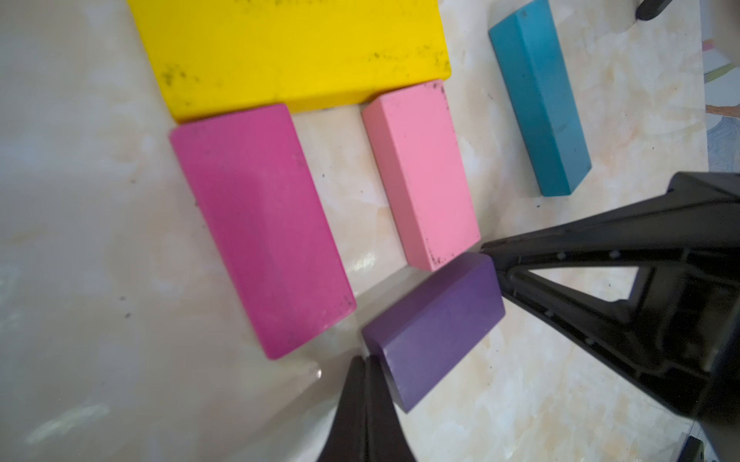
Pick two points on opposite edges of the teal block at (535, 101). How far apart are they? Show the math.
Physical size ≈ 3.1 cm
Opposite edges: (513, 108), (572, 92)
Size in pixels = √((572 - 513)² + (108 - 92)²) = 61 px
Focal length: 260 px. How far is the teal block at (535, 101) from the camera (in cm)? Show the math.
Depth = focal length × physical size / size in pixels = 260 × 3.1 / 61 = 13.2 cm
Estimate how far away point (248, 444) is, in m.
0.08
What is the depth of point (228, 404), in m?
0.08
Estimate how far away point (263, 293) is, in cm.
6.6
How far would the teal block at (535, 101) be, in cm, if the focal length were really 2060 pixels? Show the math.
Depth = focal length × physical size / size in pixels = 2060 × 3.1 / 61 = 104.7 cm
